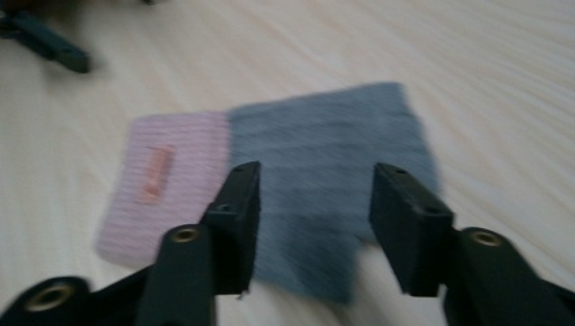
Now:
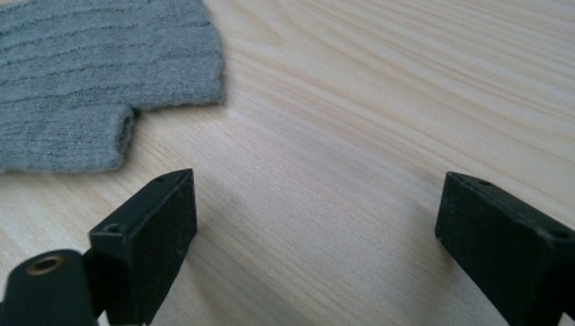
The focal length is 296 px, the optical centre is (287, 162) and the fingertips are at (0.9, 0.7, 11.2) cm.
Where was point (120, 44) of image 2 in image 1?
[351, 166]
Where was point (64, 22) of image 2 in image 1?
[304, 133]
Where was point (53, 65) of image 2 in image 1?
[299, 183]
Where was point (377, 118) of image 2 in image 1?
out of view
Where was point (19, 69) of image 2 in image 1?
[272, 181]
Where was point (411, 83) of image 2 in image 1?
out of view
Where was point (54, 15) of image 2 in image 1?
[296, 124]
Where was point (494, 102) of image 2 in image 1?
out of view
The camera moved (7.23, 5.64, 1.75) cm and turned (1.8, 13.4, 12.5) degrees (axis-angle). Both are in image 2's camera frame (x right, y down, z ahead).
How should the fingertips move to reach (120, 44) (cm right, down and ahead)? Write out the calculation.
In image 1: (351, 166)
Lens distortion: small
With the camera's turn undone = (351, 166) rotated by (-1.8, -13.4, -12.5) degrees = (282, 169)
Disparity in x = 282 - 120 = 162 px
Pixels from centre = 282 - 287 = -5 px
Depth = (focal length · move right - pixels from centre · move ahead) / disparity = (296 · 7.23 - (-5) · 1.75) / 162 = (2140.08 - (-8.75)) / 162 = 2148.83 / 162 = 13.3 cm
Right of the camera = (x - centre x) · depth / focal length = (120 - 287) · 13.3 / 296 = -7.5 cm
Down from the camera = (y - centre y) · depth / focal length = (44 - 162) · 13.3 / 296 = -5.3 cm
From the fingertips = (right, down, depth) - fingertips = (-7.5, -5.3, 13.3) - (0.9, 0.7, 11.2) = (-8.4, -6.0, 2.1) cm
Would the fingertips close on that exact spot? no
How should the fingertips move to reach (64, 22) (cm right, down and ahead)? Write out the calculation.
In image 1: (304, 133)
Lens distortion: small
With the camera's turn undone = (304, 133) rotated by (-1.8, -13.4, -12.5) degrees = (229, 147)
Disparity in x = 229 - 64 = 165 px
Pixels from centre = 229 - 287 = -58 px
Depth = (focal length · move right - pixels from centre · move ahead) / disparity = (296 · 7.23 - (-58) · 1.75) / 165 = (2140.08 - (-101.5)) / 165 = 2241.58 / 165 = 13.6 cm
Right of the camera = (x - centre x) · depth / focal length = (64 - 287) · 13.6 / 296 = -10.2 cm
Down from the camera = (y - centre y) · depth / focal length = (22 - 162) · 13.6 / 296 = -6.4 cm
From the fingertips = (right, down, depth) - fingertips = (-10.2, -6.4, 13.6) - (0.9, 0.7, 11.2) = (-11.1, -7.1, 2.4) cm
Would the fingertips close on that exact spot? no
